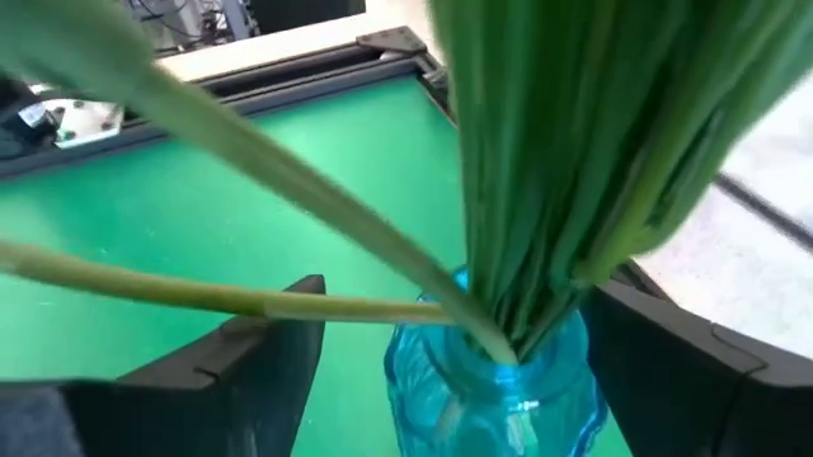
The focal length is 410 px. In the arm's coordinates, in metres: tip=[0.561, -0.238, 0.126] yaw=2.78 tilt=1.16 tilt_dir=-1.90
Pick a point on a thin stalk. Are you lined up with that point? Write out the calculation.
Thin stalk: pixel (254, 302)
Where the gripper would land, going straight down: (441, 442)
Offset right in the image ≈ -0.039 m
Offset up in the image ≈ -0.018 m (measured parallel to the ground, though from here the point appears above the landing spot)
Image right, in the arm's axes = (cos(yaw), sin(yaw)) = (cos(2.78), sin(2.78)) = (-0.935, 0.354)
Image up, in the arm's axes = (-sin(yaw), cos(yaw)) = (-0.354, -0.935)
Move = offset right × image right + offset up × image up = -0.039 × (-0.935, 0.354) + (-0.018) × (-0.354, -0.935) = (0.043, 0.003) m
Target = tip + move = (0.561, -0.238) + (0.043, 0.003) = (0.604, -0.235) m
Distance to move = √(0.043² + 0.003²) = 0.043 m
Lined up (within 0.02 m)? 0.043 ≥ 0.02, so no
